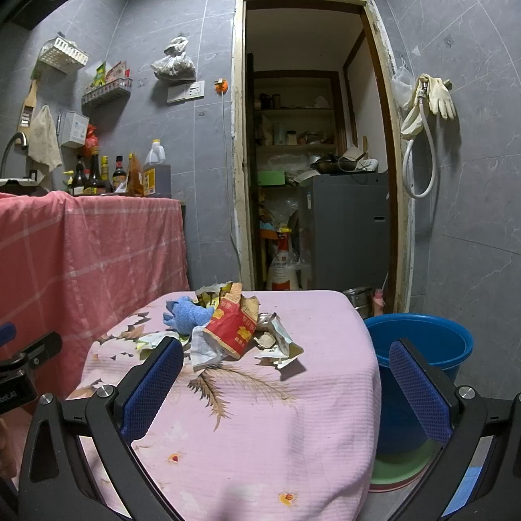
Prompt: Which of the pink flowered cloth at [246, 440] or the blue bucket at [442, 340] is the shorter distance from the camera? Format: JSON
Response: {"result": "pink flowered cloth"}

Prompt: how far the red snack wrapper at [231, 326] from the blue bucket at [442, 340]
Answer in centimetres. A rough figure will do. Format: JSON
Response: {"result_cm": 49}

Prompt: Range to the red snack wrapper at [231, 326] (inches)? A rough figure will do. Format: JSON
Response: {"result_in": 12}

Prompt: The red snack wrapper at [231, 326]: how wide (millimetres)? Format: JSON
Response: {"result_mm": 60}

